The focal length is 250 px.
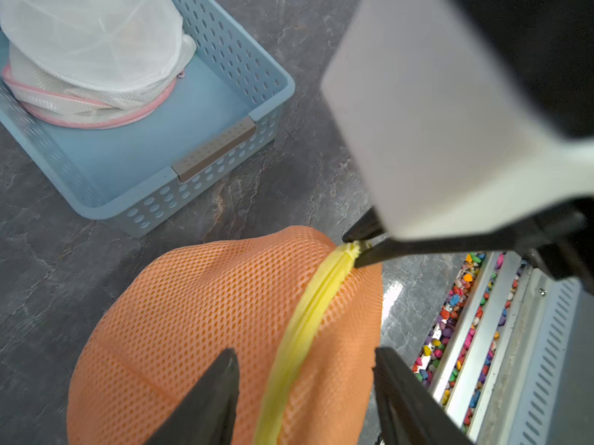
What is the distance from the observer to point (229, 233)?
0.898 ft

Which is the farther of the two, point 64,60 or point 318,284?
point 64,60

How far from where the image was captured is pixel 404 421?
2.78 inches

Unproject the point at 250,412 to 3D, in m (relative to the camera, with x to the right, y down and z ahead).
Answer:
(-0.018, 0.071, 0.102)

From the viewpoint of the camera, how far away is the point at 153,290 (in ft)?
0.464

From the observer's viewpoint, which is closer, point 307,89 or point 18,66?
point 18,66

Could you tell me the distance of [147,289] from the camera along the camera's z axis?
0.143m

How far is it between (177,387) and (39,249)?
0.734 feet

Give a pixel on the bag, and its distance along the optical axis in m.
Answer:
(195,315), 0.125 m

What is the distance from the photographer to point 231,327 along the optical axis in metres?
0.118

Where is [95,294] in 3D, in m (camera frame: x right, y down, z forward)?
(-0.182, 0.061, 0.233)

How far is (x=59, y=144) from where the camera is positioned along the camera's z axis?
26.6 cm

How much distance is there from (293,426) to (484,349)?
29.6 centimetres

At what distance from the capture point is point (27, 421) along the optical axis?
0.199 meters

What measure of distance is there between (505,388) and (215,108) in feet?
1.503

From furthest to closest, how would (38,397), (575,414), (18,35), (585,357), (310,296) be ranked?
(585,357) → (575,414) → (18,35) → (38,397) → (310,296)

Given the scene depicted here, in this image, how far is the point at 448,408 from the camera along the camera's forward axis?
0.258 meters

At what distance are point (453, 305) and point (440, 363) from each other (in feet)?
0.227
